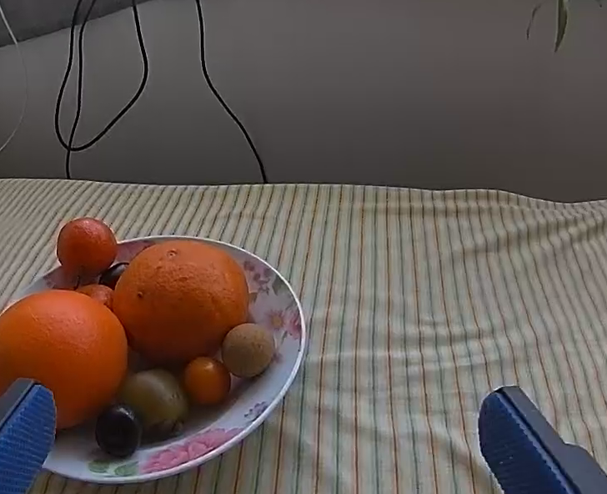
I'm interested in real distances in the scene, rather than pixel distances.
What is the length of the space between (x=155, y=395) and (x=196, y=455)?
3.9 cm

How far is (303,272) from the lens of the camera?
35.1 centimetres

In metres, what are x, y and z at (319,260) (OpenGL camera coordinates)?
(0.011, -0.010, -0.359)

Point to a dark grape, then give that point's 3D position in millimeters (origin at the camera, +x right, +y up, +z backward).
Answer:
[118,430], at (-80, -81, -204)

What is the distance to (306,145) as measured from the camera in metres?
0.571

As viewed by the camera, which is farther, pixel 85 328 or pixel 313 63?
pixel 313 63

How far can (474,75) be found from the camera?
50.5 cm

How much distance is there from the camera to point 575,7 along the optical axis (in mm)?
446

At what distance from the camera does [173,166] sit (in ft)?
1.947

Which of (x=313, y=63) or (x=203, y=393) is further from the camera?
(x=313, y=63)

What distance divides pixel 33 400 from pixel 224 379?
15.4 cm

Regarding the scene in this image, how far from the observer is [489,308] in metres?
0.317

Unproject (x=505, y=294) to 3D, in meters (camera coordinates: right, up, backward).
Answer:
(0.137, -0.032, -0.327)

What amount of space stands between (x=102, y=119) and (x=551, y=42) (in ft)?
1.682

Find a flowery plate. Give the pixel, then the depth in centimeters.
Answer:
[279,336], 26.7 centimeters

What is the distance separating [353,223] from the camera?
0.396 m

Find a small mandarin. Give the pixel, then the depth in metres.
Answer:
(87, 244), 0.286 metres

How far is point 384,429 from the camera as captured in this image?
0.245 m

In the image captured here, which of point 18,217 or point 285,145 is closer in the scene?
point 18,217

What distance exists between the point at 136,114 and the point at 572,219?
465mm
